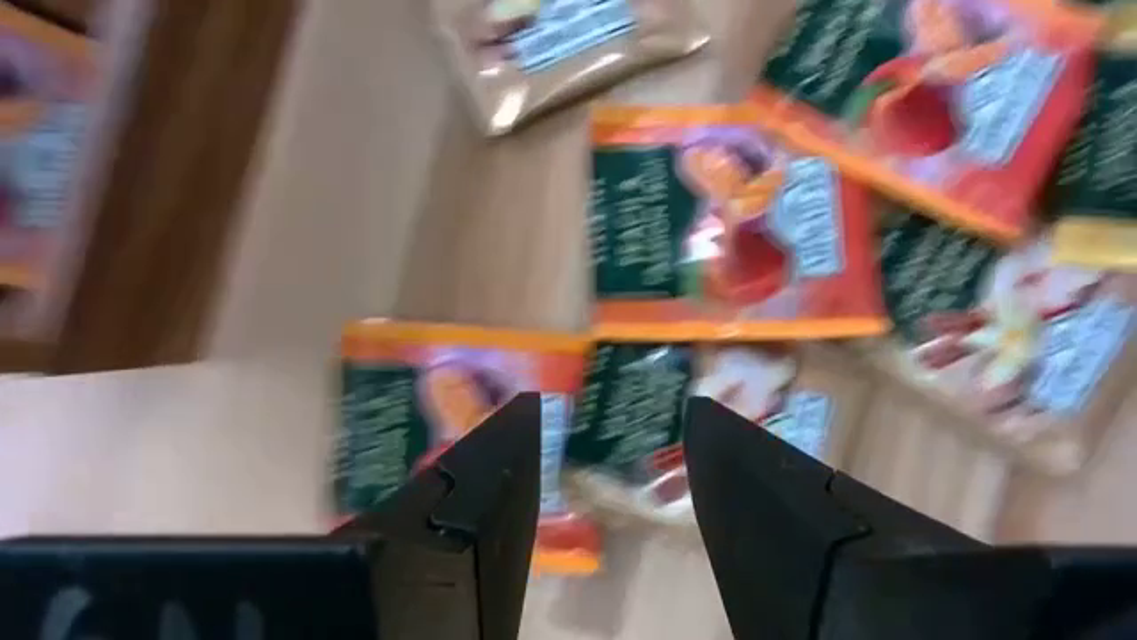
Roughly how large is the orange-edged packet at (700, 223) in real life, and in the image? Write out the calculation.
Physical size: about 7.5 cm
Edge pixels: (588, 225), (869, 221)
Size in pixels = sqrt((869 - 588)^2 + (225 - 221)^2) = 281 px
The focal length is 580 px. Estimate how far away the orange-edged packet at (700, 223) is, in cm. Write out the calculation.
Distance from the camera = focal length * physical size / size in pixels = 580 * 7.5 / 281 = 15.5 cm
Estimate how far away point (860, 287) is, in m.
0.15
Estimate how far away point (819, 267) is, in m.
0.15
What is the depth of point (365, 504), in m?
0.16
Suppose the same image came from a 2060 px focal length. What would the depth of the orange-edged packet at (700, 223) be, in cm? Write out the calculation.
Distance from the camera = focal length * physical size / size in pixels = 2060 * 7.5 / 281 = 55.0 cm
